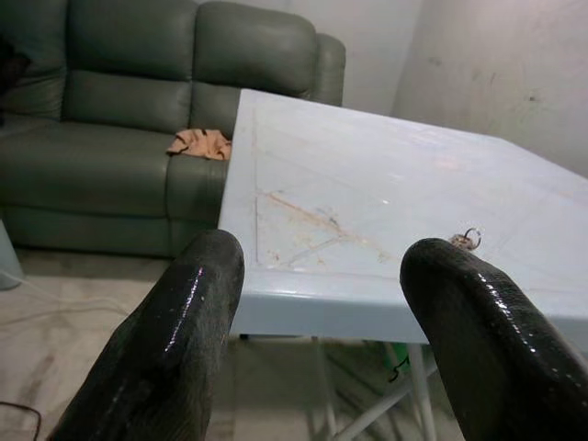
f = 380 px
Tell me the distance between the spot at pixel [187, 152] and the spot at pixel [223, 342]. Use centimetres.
121.6

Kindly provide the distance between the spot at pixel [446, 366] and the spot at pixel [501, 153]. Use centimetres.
90.1

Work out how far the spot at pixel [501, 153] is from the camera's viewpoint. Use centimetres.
85.0

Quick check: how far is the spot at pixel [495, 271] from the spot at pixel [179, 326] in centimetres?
6.3

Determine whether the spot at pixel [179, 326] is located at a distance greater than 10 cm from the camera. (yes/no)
No

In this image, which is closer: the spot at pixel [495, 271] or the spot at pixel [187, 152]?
spot at pixel [495, 271]

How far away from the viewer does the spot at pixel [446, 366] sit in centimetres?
8.1

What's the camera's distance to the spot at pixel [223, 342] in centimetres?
8.6

